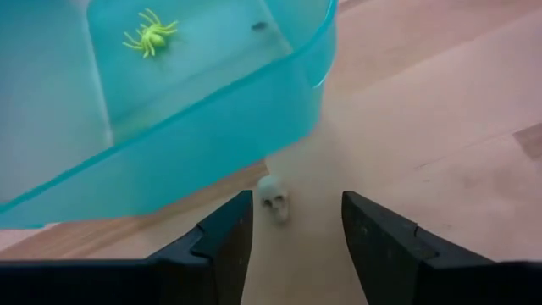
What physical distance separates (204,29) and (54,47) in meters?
0.090

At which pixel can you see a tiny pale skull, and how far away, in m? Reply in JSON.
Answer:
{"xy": [273, 199], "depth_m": 0.121}

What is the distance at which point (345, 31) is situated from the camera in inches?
5.34

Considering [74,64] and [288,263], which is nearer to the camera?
[288,263]

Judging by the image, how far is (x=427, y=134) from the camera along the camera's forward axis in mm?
113

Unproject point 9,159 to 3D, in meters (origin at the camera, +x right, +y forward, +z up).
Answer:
(-0.104, 0.107, -0.002)

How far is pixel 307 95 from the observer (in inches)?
3.39

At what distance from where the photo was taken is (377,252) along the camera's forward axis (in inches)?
3.05

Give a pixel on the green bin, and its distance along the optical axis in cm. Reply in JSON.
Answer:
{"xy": [196, 144], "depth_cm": 8.3}

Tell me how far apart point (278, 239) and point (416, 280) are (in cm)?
6.3

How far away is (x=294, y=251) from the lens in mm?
113

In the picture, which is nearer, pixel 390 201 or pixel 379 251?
pixel 379 251

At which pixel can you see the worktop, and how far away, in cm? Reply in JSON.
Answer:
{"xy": [440, 127], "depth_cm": 11.3}

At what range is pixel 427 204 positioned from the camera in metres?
0.106

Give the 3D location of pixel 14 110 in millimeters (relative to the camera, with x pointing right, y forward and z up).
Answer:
(-114, 120, 20)

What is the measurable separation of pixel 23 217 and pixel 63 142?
0.070m

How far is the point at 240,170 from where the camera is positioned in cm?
12.8

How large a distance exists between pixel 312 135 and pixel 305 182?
22mm

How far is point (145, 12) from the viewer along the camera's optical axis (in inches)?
6.71
